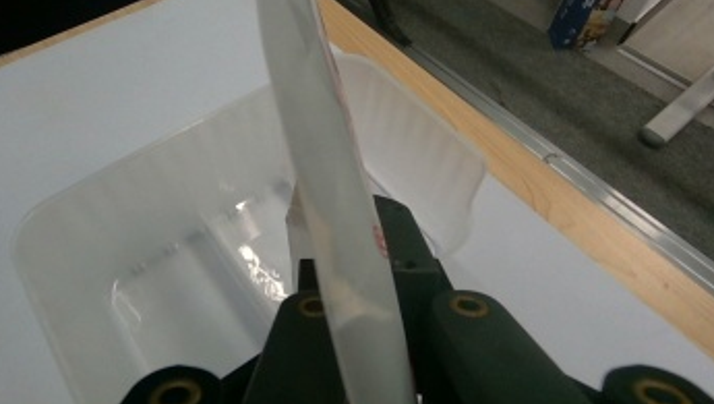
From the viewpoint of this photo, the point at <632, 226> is 111.4 cm away.
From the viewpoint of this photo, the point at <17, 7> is 48.6 cm away.
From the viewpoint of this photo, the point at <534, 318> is 31.0 cm away.
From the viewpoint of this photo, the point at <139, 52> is 41.4 cm away.
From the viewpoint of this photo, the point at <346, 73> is 31.0 cm away.
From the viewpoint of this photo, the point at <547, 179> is 39.6 cm away.
